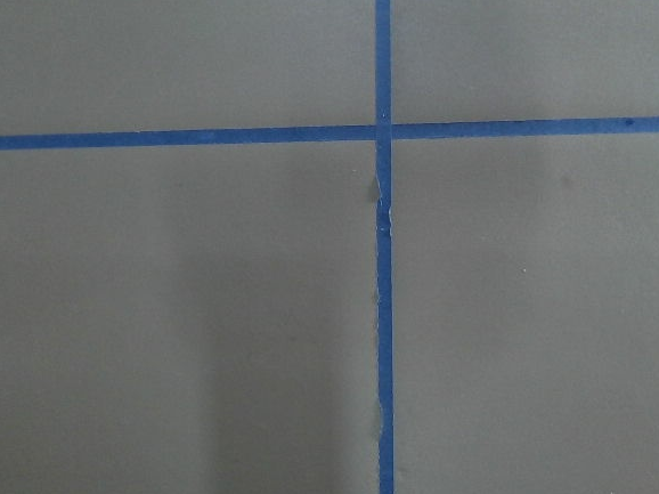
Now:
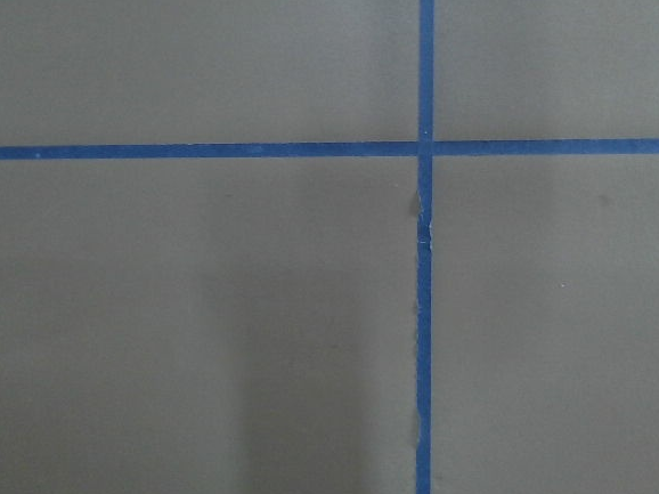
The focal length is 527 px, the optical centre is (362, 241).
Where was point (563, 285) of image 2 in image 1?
[526, 270]
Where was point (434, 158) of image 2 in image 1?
[393, 141]
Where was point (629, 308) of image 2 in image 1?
[593, 292]
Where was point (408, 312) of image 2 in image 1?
[369, 301]
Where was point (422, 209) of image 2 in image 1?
[381, 195]
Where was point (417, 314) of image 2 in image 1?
[378, 303]
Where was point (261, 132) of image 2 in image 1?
[213, 118]
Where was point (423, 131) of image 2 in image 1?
[381, 114]
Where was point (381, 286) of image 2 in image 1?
[340, 276]
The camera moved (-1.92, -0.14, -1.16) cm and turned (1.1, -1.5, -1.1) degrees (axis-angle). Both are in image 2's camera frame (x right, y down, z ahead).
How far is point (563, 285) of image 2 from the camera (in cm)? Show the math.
Match in image 1: (526, 270)
Lens distortion: small
Corrected for the turn = (526, 270) rotated by (-1.1, 1.5, 1.1) degrees = (541, 284)
Shift in x = 541 - 563 = -22 px
Pixels from centre = 541 - 362 = 179 px
Depth = (focal length × move right - pixels from centre × move ahead) / shift = (527 × (-1.92) - 179 × (-1.16)) / (-22) = (-1011.84 - (-207.64)) / (-22) = -804.2 / (-22) = 36.6 cm
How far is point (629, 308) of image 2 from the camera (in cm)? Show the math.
Match in image 1: (593, 292)
Lens distortion: small
Corrected for the turn = (593, 292) rotated by (-1.1, 1.5, 1.1) degrees = (609, 308)
Shift in x = 609 - 629 = -20 px
Pixels from centre = 609 - 362 = 247 px
Depth = (focal length × move right - pixels from centre × move ahead) / shift = (527 × (-1.92) - 247 × (-1.16)) / (-20) = (-1011.84 - (-286.52)) / (-20) = -725.32 / (-20) = 36.3 cm
